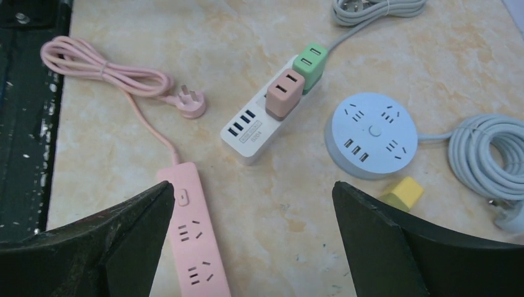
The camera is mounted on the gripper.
What side-to-side motion aligns the claw with the round blue socket at column 371, row 132? Give it in inches.

5.3 inches right

How much lateral travel brings the tool tip in line with the pink strip at column 192, row 248? Give it in inches.

2.6 inches left

gripper pushed 1.7 inches where it points... still short of the pink strip at column 192, row 248? (yes/no)

no

Along the tool's pointing axis, how far past the tip is the round blue socket at column 371, row 132? Give it in inches.

5.6 inches

